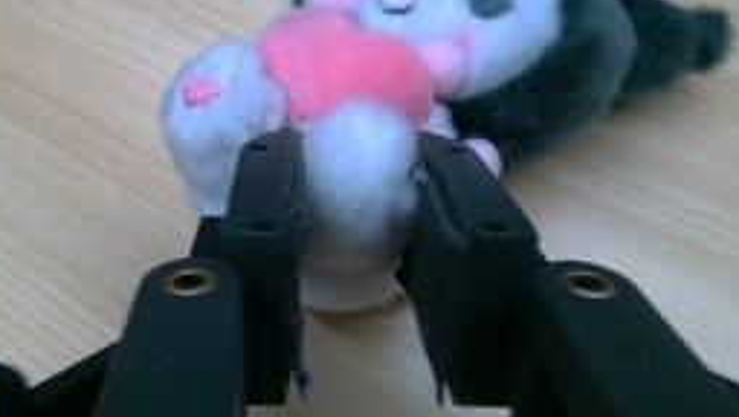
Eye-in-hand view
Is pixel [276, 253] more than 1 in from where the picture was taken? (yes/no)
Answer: Yes
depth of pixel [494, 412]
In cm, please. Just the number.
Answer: 12.9
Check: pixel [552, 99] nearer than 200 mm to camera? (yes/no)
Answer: Yes
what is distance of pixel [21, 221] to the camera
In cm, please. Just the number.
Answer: 14.5
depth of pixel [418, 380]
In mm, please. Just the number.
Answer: 131
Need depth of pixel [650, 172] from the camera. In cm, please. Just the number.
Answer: 15.9
